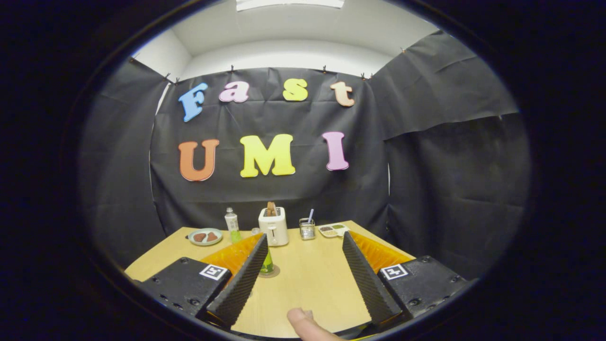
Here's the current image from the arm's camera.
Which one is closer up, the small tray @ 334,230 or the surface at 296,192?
small tray @ 334,230

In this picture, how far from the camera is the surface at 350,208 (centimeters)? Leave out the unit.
100.3

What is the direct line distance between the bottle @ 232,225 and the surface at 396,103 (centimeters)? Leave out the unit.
131.3

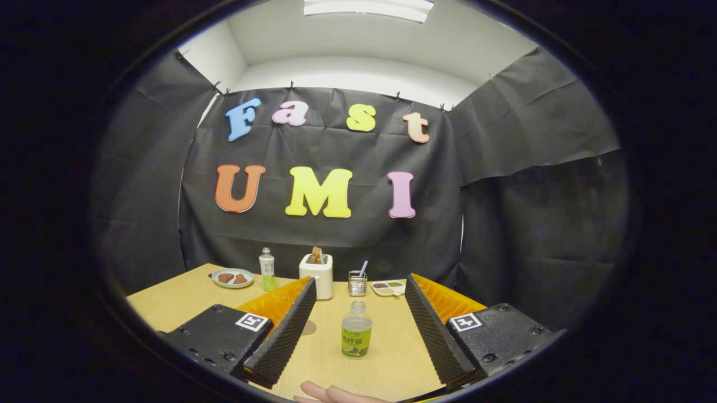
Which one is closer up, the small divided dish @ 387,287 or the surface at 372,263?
small divided dish @ 387,287

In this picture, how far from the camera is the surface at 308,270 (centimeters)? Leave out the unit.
56.2

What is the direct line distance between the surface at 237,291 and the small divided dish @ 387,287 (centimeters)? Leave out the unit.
62.2

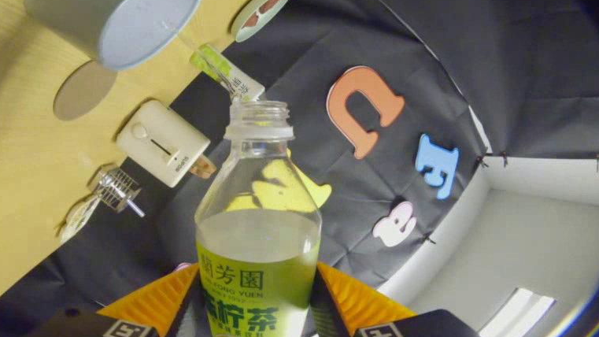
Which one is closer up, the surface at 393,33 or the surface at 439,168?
surface at 393,33

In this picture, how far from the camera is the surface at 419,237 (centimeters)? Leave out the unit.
117.8

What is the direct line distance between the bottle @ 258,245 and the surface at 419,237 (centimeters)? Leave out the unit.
131.9

